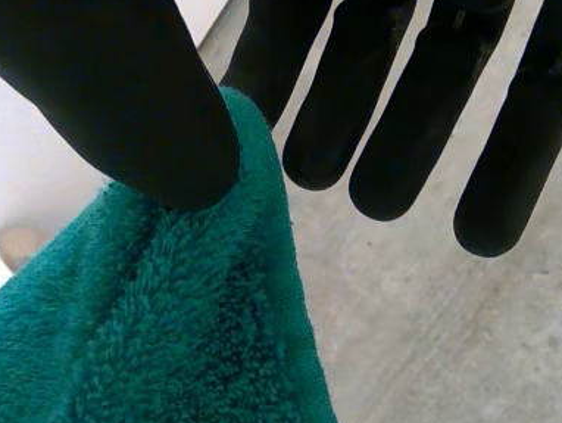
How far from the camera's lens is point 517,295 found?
0.648 metres

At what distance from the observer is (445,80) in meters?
0.130

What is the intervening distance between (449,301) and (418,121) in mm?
594

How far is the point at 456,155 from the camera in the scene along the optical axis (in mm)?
714

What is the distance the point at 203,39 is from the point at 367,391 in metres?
0.609

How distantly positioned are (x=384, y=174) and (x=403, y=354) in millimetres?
611

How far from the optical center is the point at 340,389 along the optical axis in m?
0.734

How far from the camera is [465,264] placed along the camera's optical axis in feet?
2.246

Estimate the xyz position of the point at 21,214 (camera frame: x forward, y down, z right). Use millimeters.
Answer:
(883, 5, -388)

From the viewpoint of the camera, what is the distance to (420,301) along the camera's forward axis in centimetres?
70.3

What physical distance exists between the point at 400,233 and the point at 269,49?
62.2 cm

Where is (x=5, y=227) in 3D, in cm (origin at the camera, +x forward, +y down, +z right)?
(87.5, 2.4, -40.8)

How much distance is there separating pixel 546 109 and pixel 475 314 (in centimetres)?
59.4

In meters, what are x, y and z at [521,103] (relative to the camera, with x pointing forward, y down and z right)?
(0.120, -0.023, 0.051)

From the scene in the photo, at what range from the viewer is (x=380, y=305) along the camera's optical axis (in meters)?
0.728

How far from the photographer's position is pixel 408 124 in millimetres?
132

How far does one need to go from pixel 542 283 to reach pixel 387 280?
184 mm

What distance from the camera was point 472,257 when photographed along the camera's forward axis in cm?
68.2
